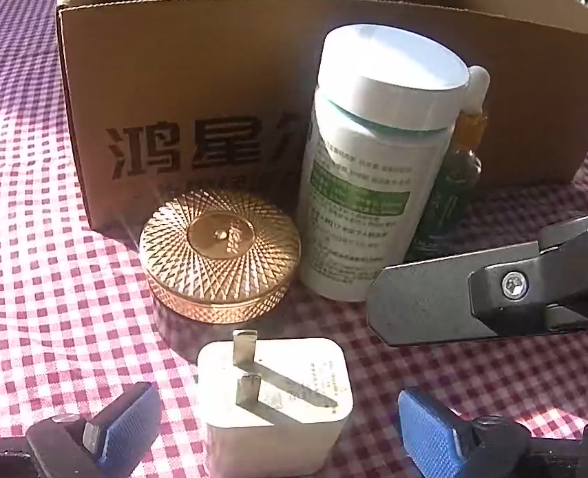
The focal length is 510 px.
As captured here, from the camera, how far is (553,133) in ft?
0.866

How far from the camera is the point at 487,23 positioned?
198mm

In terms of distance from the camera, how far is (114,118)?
187 mm

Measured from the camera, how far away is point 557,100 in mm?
245

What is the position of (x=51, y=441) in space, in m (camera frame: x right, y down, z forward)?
(-0.045, 0.037, 0.084)

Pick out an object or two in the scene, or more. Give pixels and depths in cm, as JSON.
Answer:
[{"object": "gold patterned round tin", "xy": [219, 253], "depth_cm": 16.9}, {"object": "small green dropper bottle", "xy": [457, 184], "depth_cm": 20.5}, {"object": "white bottle", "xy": [374, 163], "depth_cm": 16.2}, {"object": "white plug adapter", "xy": [275, 411], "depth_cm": 12.9}, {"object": "red-and-white checked cloth", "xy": [3, 232], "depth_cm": 21.5}, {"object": "open cardboard box", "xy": [209, 94], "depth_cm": 19.3}]

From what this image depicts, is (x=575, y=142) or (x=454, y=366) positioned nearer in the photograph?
(x=454, y=366)

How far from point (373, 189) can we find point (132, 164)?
0.331 feet

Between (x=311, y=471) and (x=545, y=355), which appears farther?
(x=545, y=355)

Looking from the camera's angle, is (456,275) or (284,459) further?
(284,459)

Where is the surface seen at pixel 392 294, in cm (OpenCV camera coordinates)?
(2.4, 1.3, 12.3)

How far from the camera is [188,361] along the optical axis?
0.184m

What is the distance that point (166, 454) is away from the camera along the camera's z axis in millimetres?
157

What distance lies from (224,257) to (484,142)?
16.0 centimetres

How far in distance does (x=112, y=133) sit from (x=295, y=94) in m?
0.074

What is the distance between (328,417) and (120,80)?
0.136 metres

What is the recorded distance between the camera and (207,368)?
0.437ft

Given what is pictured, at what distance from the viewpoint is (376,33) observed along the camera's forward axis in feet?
0.551
